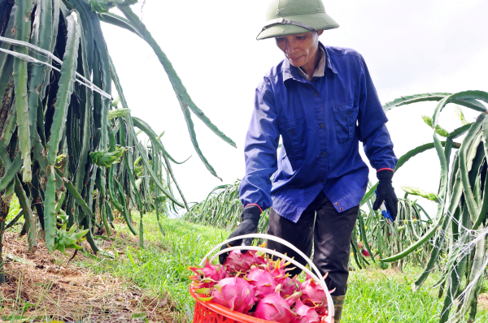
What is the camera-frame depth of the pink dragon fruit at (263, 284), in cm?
109.3
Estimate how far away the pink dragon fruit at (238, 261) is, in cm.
126.7
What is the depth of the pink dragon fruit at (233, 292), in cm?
102.0
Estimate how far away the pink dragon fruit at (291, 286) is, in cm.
117.8
